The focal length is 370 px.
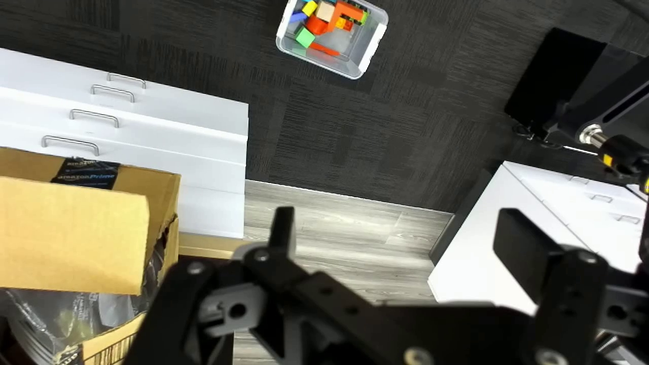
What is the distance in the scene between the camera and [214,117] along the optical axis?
1164 mm

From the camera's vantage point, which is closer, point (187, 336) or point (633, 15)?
point (187, 336)

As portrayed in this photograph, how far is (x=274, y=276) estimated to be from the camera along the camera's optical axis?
10.6 centimetres

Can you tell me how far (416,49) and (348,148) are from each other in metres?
0.489

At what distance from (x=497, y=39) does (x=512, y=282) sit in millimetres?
991

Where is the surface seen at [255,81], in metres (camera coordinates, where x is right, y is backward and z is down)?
(-0.274, -1.424, -0.390)

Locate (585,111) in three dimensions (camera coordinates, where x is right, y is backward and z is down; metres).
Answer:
(0.811, -1.169, -0.226)

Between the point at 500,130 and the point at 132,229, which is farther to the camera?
the point at 500,130

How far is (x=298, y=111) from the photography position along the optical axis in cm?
151.9

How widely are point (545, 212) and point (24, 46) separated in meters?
1.987

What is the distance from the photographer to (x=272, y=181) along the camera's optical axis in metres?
1.681

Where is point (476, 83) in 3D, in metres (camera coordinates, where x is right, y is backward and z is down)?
(0.632, -1.571, -0.421)

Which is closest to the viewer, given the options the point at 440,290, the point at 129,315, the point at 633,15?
the point at 129,315

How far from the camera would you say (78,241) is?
34.1 centimetres

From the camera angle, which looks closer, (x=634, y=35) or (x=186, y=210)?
(x=186, y=210)

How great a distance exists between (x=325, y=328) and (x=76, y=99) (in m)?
1.165

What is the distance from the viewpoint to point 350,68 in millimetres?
1353

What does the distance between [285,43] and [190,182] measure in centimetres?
65.4

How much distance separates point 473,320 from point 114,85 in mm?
1287

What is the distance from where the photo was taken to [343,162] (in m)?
1.687

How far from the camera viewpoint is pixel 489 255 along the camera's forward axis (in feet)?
5.583

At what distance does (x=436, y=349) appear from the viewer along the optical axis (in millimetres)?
74

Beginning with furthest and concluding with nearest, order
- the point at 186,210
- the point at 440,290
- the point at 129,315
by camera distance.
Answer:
1. the point at 440,290
2. the point at 186,210
3. the point at 129,315
